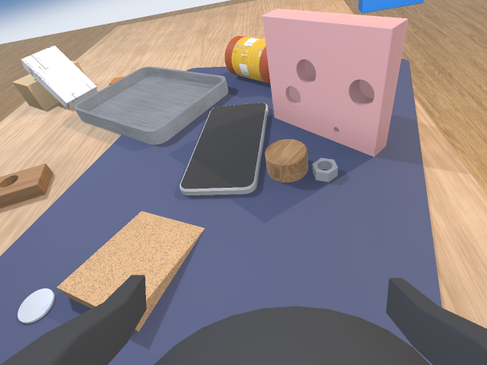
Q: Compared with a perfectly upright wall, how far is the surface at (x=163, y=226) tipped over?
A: Around 80°.
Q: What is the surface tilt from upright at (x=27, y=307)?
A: Around 90°.
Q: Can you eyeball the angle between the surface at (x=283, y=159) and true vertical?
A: Around 90°.
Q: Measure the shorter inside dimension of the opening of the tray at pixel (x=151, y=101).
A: Around 13.7 cm.
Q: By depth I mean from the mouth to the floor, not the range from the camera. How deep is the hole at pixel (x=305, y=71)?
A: Around 1.2 cm.
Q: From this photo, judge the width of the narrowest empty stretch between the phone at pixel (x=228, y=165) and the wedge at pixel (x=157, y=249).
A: Around 2.8 cm.
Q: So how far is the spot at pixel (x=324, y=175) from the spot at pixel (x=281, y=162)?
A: Around 3.8 cm.
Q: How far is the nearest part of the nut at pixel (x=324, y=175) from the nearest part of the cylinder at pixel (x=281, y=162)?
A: Around 0.5 cm.
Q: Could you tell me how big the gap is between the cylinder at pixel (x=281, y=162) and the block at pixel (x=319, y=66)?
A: Around 4.1 cm.
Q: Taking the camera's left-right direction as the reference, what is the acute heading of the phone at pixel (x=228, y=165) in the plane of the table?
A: Around 82°.
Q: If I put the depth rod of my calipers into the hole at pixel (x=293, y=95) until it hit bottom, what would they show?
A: Around 0.5 cm.
